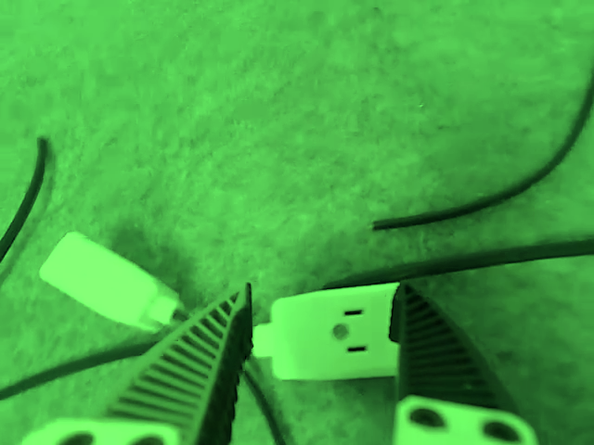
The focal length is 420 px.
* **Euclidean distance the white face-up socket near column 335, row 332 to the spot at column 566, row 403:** 79 millimetres
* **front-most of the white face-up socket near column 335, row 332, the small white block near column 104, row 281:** the white face-up socket
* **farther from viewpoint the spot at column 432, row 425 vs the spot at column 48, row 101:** the spot at column 48, row 101
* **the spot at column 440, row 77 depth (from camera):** 189 millimetres
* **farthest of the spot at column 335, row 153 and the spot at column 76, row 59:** the spot at column 76, row 59
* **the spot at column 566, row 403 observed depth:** 137 millimetres
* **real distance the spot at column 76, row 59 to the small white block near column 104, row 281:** 160 millimetres
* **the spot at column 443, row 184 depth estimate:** 172 millimetres
